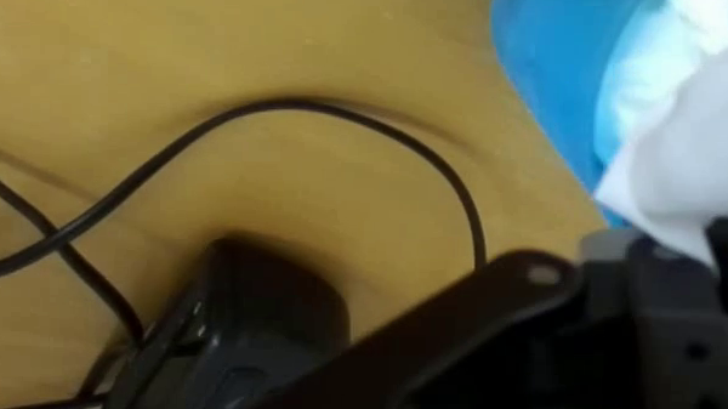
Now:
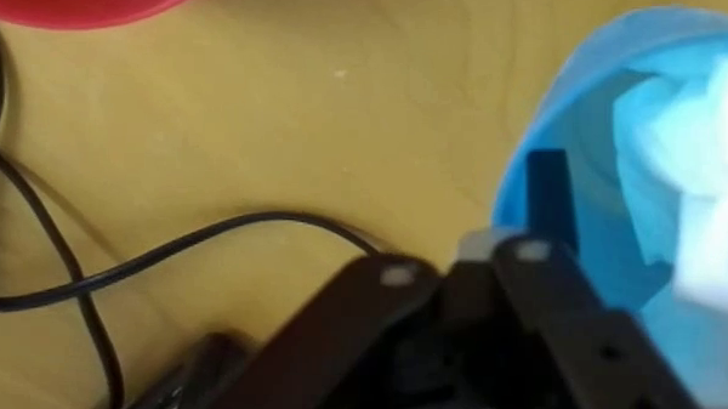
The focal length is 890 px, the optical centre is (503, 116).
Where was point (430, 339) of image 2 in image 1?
on the gripper
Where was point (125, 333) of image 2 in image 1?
[117, 264]
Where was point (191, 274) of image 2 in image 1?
[171, 191]
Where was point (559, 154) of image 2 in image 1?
moved
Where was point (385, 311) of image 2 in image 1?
on the gripper
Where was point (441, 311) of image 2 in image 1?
on the gripper
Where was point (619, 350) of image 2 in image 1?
on the gripper
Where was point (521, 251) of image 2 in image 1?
on the gripper
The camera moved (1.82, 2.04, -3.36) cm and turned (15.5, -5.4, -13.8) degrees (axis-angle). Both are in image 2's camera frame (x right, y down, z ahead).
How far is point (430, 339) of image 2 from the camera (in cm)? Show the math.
In image 1: it moves with the camera, so can't triangulate
Estimated depth ≈ 11.4 cm
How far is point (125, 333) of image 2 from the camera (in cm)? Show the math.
In image 1: (117, 264)
Lens distortion: small
With the camera's turn undone = (117, 264) rotated by (-15.5, 5.4, 13.8) degrees = (136, 422)
Parallax in y = 422 - 333 = 89 px
Pixels from centre = 422 - 116 = 306 px
Depth = (focal length * move down - pixels from centre * move ahead) / parallax = (890 * 2.04 - 306 * (-3.36)) / 89 = (1815.6 - (-1028.16)) / 89 = 2843.76 / 89 = 32.0 cm
